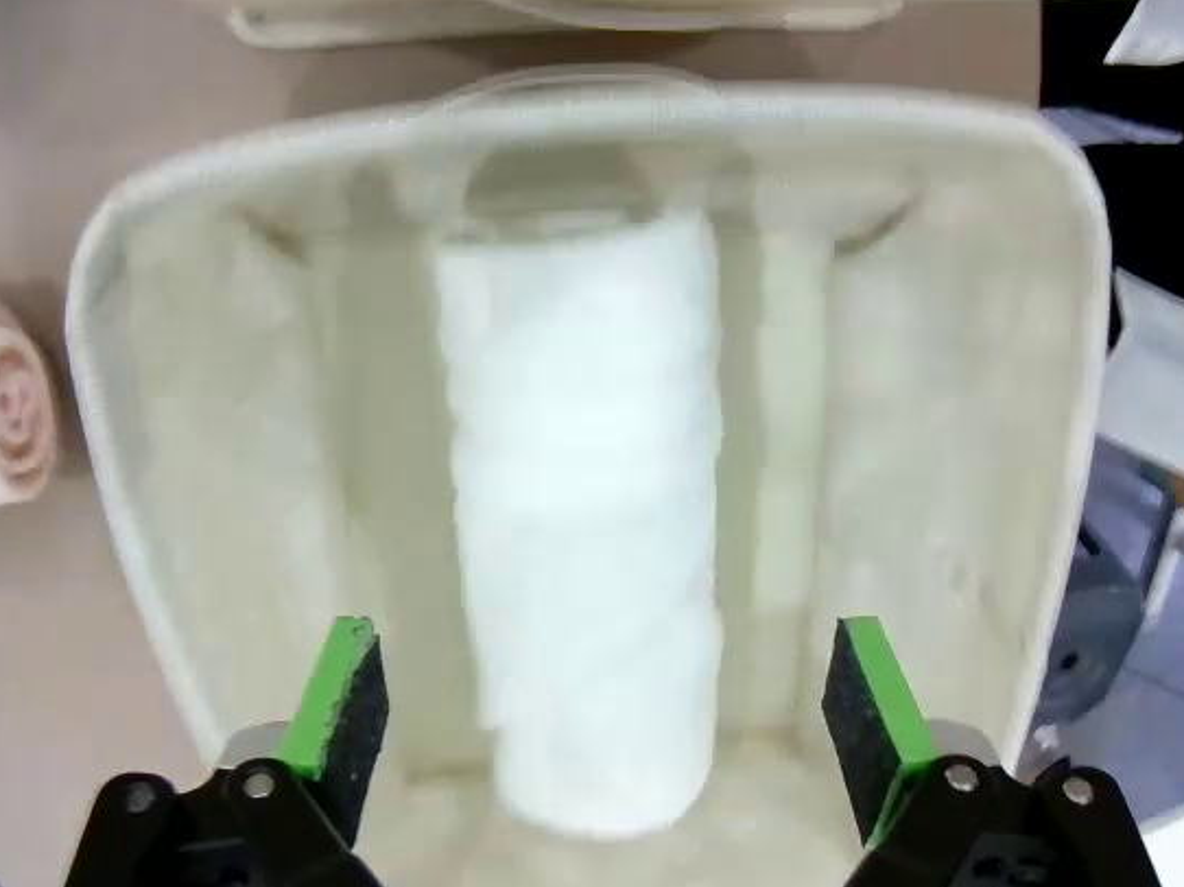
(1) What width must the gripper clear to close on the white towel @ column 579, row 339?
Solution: 6.9 cm
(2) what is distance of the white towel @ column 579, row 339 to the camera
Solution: 17.5 cm
